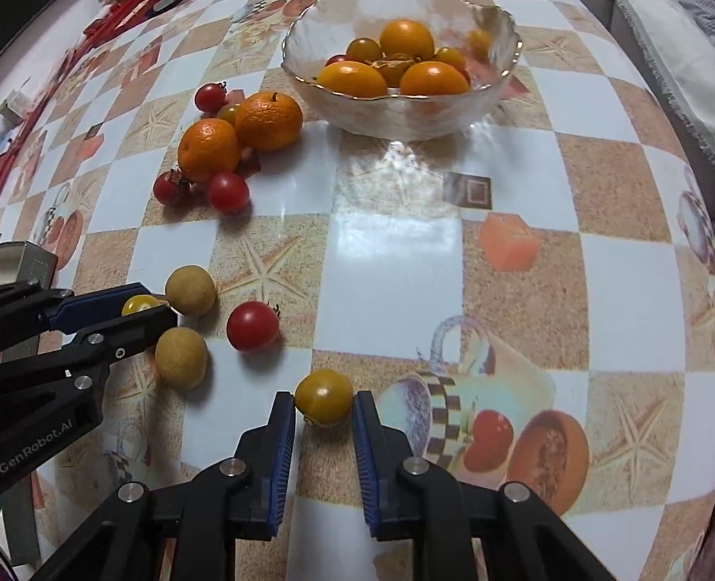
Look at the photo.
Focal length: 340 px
depth check: point (x=600, y=415) vs point (x=240, y=112), which is farther
Tell me briefly. Seen from the camera, of point (x=600, y=415) and point (x=240, y=112) the further one is point (x=240, y=112).
How far are point (x=240, y=112) and point (x=600, y=415) from each other (cm)? Tell me briefly. The Euclidean distance from point (x=240, y=112) to point (x=600, y=415) measures 23 cm.
Determine whether point (x=122, y=201) is positioned at a distance of less than 40 cm from the camera. Yes
So how far away from us is point (x=495, y=318) in this picture (cm)? Tell me briefly. Looking through the camera, point (x=495, y=318) is about 14 cm away.
